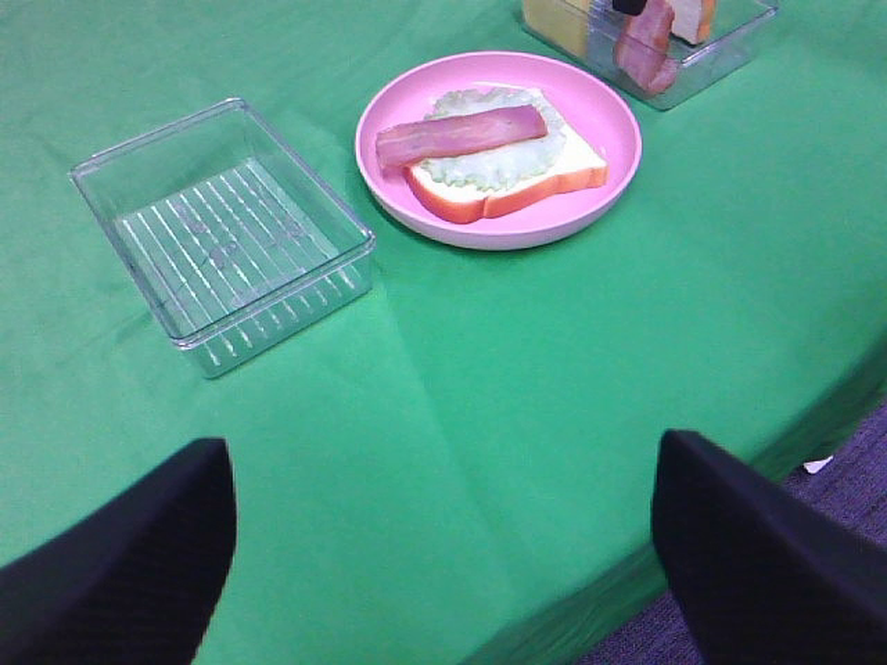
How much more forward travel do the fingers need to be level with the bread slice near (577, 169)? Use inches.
Around 15.5 inches to go.
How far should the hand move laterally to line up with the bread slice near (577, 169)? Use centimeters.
About 10.4 centimeters to the right, I think.
